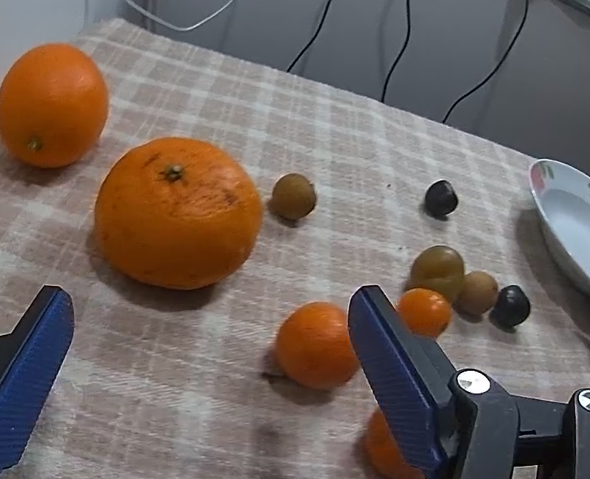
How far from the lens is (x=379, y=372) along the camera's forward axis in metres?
0.103

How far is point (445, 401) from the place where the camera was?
7.9cm

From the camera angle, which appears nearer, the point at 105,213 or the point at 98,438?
the point at 98,438

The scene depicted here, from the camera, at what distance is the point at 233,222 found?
0.179 m

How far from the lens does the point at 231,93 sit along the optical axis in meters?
0.330

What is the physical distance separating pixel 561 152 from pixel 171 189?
698 millimetres

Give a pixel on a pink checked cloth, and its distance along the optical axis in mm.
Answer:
(147, 418), 152 mm

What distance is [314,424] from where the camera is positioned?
17.5 centimetres

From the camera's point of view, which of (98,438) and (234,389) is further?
(234,389)

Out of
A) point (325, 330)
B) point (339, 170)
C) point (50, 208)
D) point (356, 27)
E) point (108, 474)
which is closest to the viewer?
point (108, 474)

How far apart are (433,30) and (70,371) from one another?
558 millimetres

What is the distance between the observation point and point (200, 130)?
28.6cm

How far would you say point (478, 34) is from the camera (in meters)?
0.521

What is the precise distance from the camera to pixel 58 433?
5.28 inches

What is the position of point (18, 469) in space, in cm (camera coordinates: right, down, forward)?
(-8.8, 8.4, 11.9)

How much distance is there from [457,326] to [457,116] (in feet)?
1.508

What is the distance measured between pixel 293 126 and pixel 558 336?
0.243 metres

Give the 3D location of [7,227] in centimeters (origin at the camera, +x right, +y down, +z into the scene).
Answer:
(-13.4, -0.2, 18.1)
